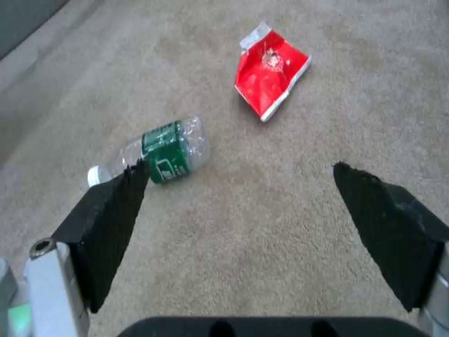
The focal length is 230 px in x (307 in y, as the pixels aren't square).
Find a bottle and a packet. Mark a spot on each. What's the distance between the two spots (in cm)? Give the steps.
Bottle: pixel (163, 150), depth ≈ 30.9 cm
Packet: pixel (269, 77), depth ≈ 38.0 cm
Difference in the image plane ≈ 18.3 cm
Depth difference = 38.0 - 30.9 = 7.1 cm
Distance = sqrt(difference in the image plane^2 + depth difference^2) = sqrt(18.3^2 + 7.1^2) = 19.6 cm
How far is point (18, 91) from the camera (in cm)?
56.6
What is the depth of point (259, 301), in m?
0.250
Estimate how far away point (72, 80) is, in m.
0.553
